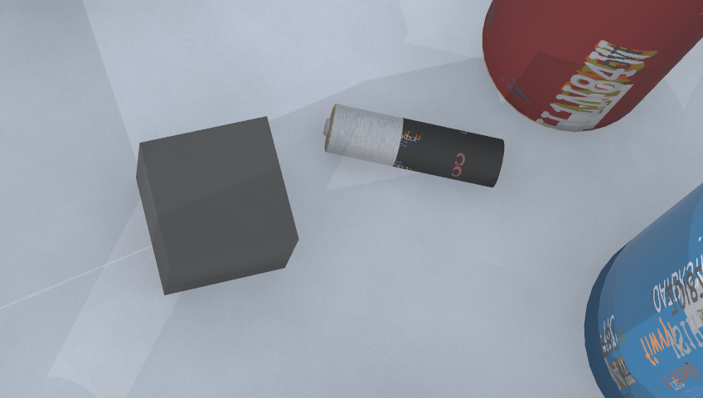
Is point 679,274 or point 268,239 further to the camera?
point 268,239

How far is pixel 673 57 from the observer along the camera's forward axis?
473 mm

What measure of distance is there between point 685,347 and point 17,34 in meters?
0.210

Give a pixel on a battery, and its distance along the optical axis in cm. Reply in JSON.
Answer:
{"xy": [414, 145], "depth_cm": 51.0}

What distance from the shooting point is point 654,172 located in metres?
0.533

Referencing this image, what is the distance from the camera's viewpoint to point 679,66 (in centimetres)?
54.3

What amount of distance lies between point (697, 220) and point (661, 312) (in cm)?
3.3

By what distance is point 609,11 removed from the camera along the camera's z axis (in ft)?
1.454

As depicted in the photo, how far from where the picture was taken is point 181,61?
52.1 cm

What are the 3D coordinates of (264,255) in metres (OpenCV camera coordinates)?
(-0.024, 0.015, 0.485)

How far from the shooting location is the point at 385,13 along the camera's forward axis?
1.752 ft

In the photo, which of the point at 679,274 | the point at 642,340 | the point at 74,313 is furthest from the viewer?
the point at 74,313

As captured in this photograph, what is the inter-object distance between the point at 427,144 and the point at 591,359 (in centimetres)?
7.7

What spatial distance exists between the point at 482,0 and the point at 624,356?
12.1cm

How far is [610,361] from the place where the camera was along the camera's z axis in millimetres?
496

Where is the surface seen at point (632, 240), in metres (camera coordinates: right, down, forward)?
(0.078, 0.012, 0.502)

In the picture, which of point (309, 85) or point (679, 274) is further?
point (309, 85)

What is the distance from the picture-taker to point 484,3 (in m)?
0.539
